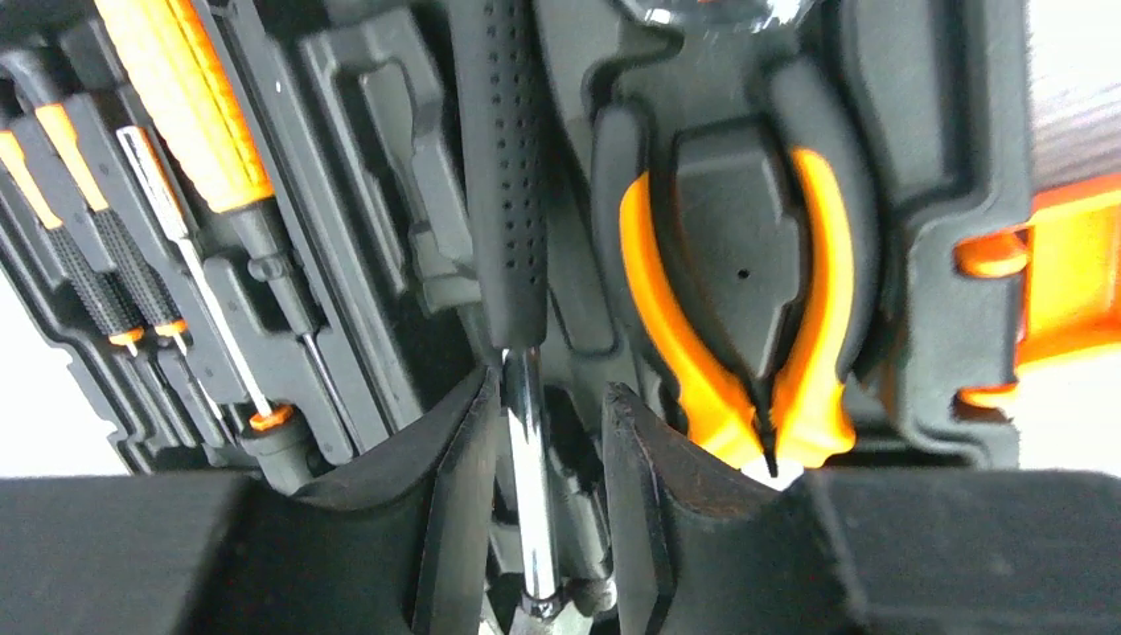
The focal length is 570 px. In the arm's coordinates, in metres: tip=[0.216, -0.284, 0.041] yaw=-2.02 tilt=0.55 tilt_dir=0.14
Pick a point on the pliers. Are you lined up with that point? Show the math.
Pliers: at (814, 435)
Spot straight below the gripper: (551, 384)
Offset right in the picture ~ 0.066 m
Offset up in the picture ~ -0.001 m
Picture right, in the arm's axes = (cos(yaw), sin(yaw)) = (cos(-2.02), sin(-2.02)) = (-0.434, -0.901)
Picture up, in the arm's axes = (-sin(yaw), cos(yaw)) = (0.901, -0.434)
Move = offset right * picture right + offset up * picture up = 0.066 * (-0.434, -0.901) + (-0.001) * (0.901, -0.434) = (-0.030, -0.059) m
Goal = tip + move = (0.216, -0.284) + (-0.030, -0.059) = (0.186, -0.343) m
Distance to move = sqrt((-0.030)**2 + (-0.059)**2) = 0.066 m
Lined up (within 0.02 m)? 0.066 >= 0.02, so no
